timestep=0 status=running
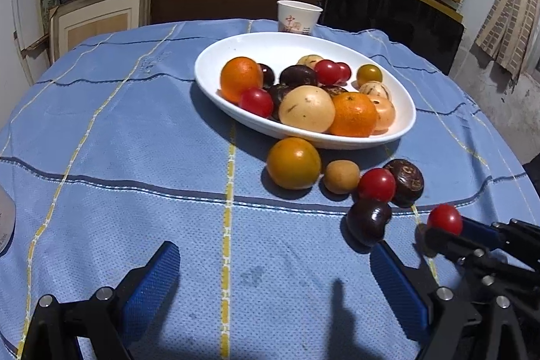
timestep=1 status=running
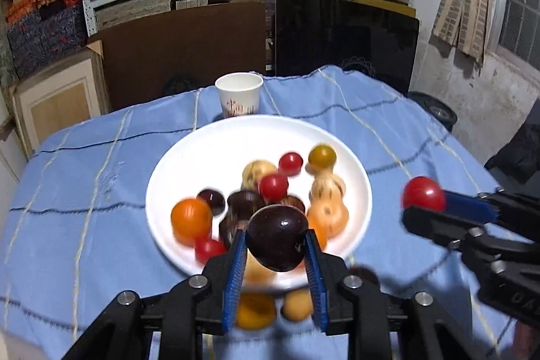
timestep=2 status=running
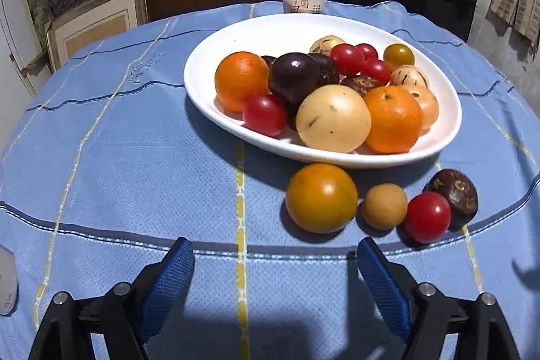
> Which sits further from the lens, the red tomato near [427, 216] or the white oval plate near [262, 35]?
The white oval plate.
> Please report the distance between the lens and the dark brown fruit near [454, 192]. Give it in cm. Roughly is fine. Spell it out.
Twelve centimetres.
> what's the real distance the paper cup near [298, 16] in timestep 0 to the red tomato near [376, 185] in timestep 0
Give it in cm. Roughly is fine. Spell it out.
Twenty-nine centimetres.
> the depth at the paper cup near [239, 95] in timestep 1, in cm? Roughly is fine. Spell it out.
Thirty-two centimetres.
